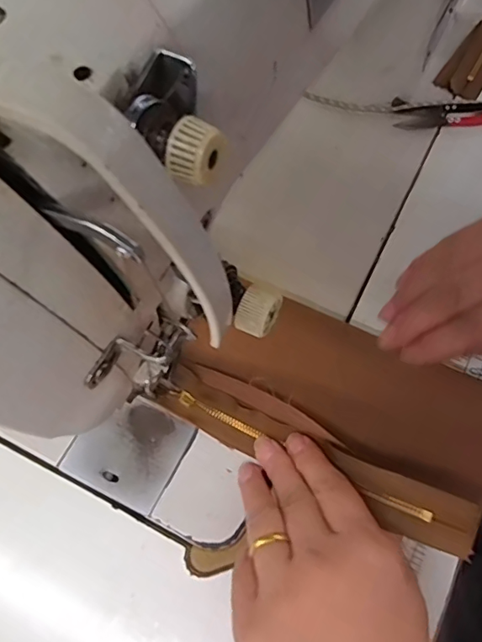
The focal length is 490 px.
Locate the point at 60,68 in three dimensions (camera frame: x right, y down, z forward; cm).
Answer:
(-4.1, -5.8, 11.8)

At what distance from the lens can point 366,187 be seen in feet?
1.173

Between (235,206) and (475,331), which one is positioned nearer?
(475,331)

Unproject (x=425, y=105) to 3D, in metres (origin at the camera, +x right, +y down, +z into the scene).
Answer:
(0.144, -0.168, 0.368)

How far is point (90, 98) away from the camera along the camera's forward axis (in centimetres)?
11.7

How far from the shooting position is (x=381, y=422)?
0.290 meters

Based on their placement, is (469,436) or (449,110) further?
(449,110)

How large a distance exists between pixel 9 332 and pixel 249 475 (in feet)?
0.618

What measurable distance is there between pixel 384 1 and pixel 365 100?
76mm

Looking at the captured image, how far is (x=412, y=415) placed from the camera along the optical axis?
0.942 ft

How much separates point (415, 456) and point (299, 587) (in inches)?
4.44

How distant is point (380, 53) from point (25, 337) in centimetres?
32.1

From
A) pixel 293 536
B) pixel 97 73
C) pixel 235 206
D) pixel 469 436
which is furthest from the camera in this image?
pixel 235 206

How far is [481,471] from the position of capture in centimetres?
26.8

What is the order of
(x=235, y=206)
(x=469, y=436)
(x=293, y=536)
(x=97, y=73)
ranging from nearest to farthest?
(x=97, y=73) → (x=293, y=536) → (x=469, y=436) → (x=235, y=206)

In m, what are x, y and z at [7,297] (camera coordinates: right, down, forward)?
(-0.053, -0.005, 0.121)

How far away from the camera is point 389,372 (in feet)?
0.980

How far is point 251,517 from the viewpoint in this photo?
0.821 ft

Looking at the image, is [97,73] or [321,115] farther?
[321,115]

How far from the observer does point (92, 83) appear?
0.116 m

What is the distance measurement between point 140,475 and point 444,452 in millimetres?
180

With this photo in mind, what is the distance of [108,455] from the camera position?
0.309 m

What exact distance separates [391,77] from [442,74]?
0.193 ft
